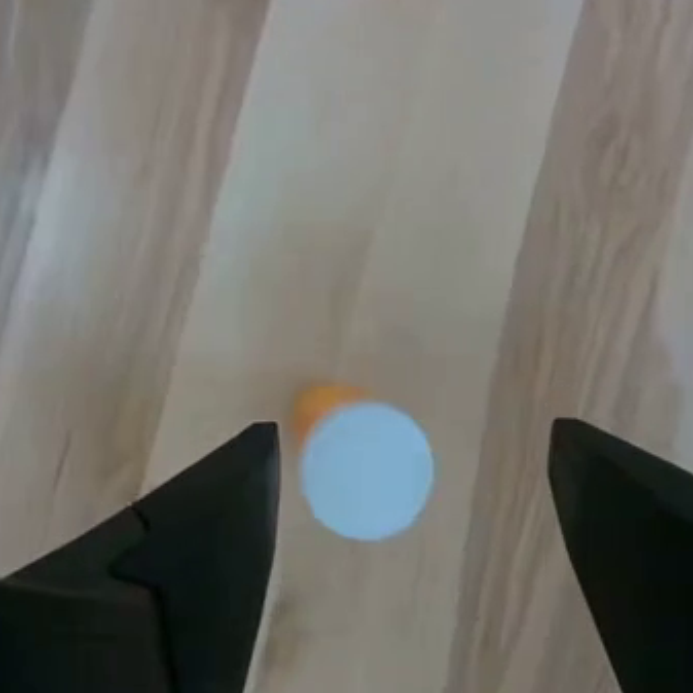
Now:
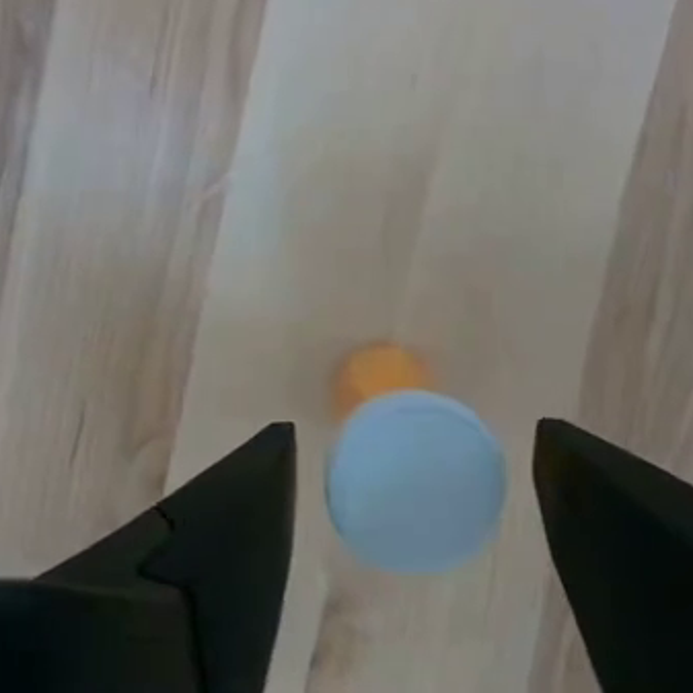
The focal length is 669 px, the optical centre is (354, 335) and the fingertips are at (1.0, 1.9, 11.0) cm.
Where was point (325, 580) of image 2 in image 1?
[278, 581]
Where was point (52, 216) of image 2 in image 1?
[52, 270]
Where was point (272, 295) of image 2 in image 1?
[237, 340]
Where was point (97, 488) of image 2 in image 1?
[78, 502]
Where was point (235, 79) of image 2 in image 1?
[212, 171]
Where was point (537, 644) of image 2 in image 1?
[454, 638]
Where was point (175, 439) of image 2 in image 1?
[149, 459]
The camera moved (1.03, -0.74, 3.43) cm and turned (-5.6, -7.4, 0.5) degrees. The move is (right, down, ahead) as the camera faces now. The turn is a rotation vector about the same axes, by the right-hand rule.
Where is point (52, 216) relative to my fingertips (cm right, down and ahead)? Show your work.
Same point in image 1: (52, 270)
Lens distortion: small
With the camera's turn undone = (52, 270) rotated by (5.6, 7.4, -0.5) degrees = (147, 210)
Shift in x = 147 - 52 = 95 px
Pixels from centre = 147 - 354 = -207 px
Depth = (focal length * move right - pixels from centre * move ahead) / shift = (669 * 1.03 - (-207) * 3.43) / 95 = (689.07 - (-710.01)) / 95 = 1399.08 / 95 = 14.7 cm
Right of the camera = (x - centre x) * depth / focal length = (52 - 354) * 14.7 / 669 = -6.6 cm
Down from the camera = (y - centre y) * depth / focal length = (216 - 335) * 14.7 / 669 = -2.6 cm
From the fingertips = (right, down, depth) - fingertips = (-6.6, -2.6, 14.7) - (1.0, 1.9, 11.0) = (-7.6, -4.5, 3.7) cm
Would closing now pinch that exact spot? no
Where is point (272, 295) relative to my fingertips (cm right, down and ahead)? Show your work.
Same point in image 1: (237, 340)
Lens distortion: small
With the camera's turn undone = (237, 340) rotated by (5.6, 7.4, -0.5) degrees = (324, 275)
Shift in x = 324 - 272 = 52 px
Pixels from centre = 324 - 354 = -30 px
Depth = (focal length * move right - pixels from centre * move ahead) / shift = (669 * 1.03 - (-30) * 3.43) / 52 = (689.07 - (-102.9)) / 52 = 791.97 / 52 = 15.2 cm
Right of the camera = (x - centre x) * depth / focal length = (272 - 354) * 15.2 / 669 = -1.9 cm
Down from the camera = (y - centre y) * depth / focal length = (295 - 335) * 15.2 / 669 = -0.9 cm
From the fingertips = (right, down, depth) - fingertips = (-1.9, -0.9, 15.2) - (1.0, 1.9, 11.0) = (-2.9, -2.8, 4.2) cm
Would closing now pinch that exact spot? no
